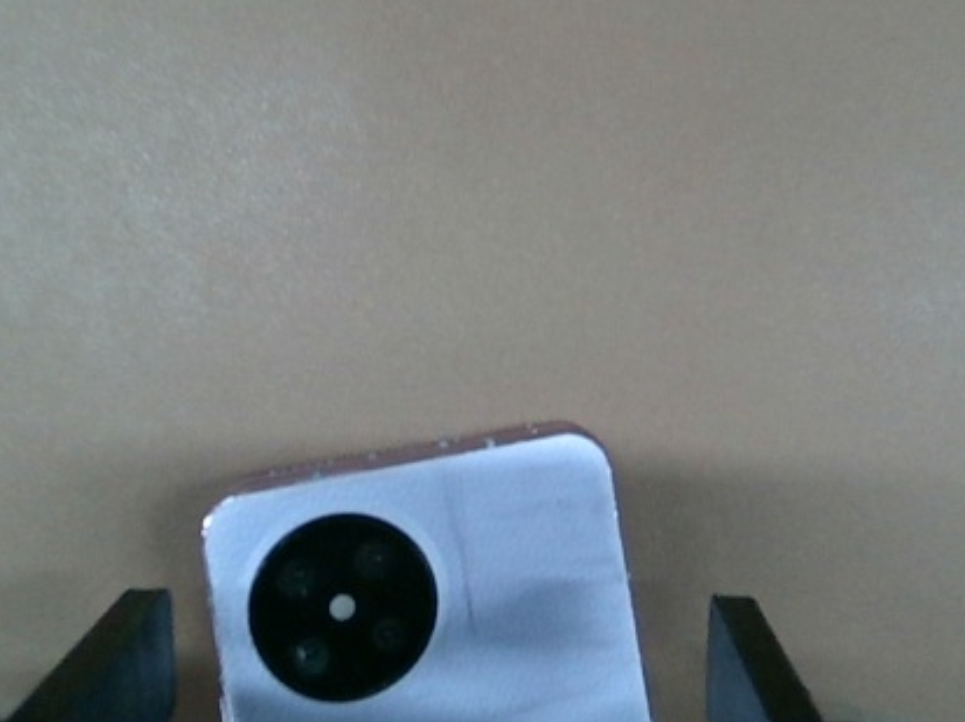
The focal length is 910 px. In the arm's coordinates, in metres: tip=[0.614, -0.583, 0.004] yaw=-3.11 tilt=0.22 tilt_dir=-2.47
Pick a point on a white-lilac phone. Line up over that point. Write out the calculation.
White-lilac phone: at (428, 641)
Going straight down, the gripper lands at: (443, 614)
Offset right in the image ~ -0.005 m
Offset up in the image ~ 0.004 m
Image right, in the arm's axes = (cos(yaw), sin(yaw)) = (cos(-3.11), sin(-3.11)) = (-1.000, -0.032)
Image up, in the arm's axes = (-sin(yaw), cos(yaw)) = (0.032, -1.000)
Move = offset right * image right + offset up * image up = -0.005 * (-1.000, -0.032) + 0.004 * (0.032, -1.000) = (0.005, -0.004) m
New position = tip + move = (0.614, -0.583) + (0.005, -0.004) = (0.619, -0.587) m
Length of the move = sqrt(0.005**2 + (-0.004)**2) = 0.006 m
Lined up before the move (within 0.02 m)? 0.006 < 0.02, so yes
